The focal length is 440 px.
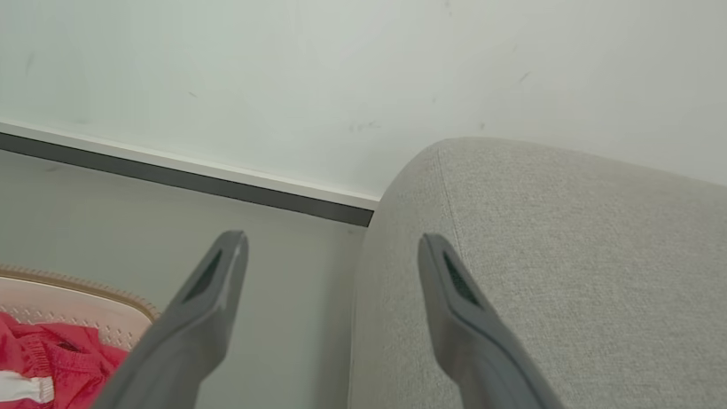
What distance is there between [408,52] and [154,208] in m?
0.505

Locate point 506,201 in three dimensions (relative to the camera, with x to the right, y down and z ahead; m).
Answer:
(0.118, -0.002, 0.367)

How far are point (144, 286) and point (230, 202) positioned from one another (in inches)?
9.55

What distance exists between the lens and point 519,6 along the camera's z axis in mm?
613

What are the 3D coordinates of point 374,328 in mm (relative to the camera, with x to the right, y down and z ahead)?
(9, 111, 384)

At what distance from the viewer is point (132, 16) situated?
0.634 metres

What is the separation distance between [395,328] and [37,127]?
770mm

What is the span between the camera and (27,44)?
25.93 inches

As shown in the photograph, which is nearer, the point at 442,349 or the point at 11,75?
the point at 442,349

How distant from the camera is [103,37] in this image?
65.2 centimetres

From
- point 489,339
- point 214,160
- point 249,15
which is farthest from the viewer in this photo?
point 214,160

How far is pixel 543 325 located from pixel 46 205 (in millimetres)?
776

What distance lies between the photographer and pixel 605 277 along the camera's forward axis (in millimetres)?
295

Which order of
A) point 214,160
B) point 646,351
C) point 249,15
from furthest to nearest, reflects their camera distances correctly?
point 214,160
point 249,15
point 646,351

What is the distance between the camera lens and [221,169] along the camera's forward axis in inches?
30.39

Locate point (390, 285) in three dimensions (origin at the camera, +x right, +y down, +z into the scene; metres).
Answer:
(0.023, 0.071, 0.379)

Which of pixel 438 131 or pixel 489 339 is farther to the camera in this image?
pixel 438 131

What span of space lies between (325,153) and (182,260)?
0.297 meters

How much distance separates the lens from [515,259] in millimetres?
313

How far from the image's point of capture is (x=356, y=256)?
2.529 feet

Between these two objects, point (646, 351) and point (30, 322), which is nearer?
point (646, 351)

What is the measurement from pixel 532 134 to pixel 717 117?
11.03 inches

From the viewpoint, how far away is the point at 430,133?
2.380ft
